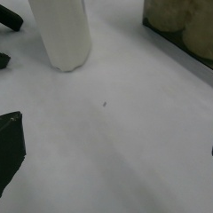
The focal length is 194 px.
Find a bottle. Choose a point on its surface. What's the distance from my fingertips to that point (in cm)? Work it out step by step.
Where the fingertips would meet: at (116, 117), depth ~ 11.2 cm
Bottle: at (61, 30), depth ~ 20.7 cm
Ahead = object depth - fingertip depth = 20.7 - 11.2 = 9.5 cm
Right of the fingertips ~ -5.1 cm
Down from the fingertips ~ -8.8 cm
Straight-line distance = sqrt(ahead**2 + right**2 + down**2) = sqrt(9.5**2 + (-5.1)**2 + (-8.8)**2) = 13.9 cm
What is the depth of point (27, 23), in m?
0.314
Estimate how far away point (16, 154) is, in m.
0.077
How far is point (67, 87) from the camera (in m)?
0.232
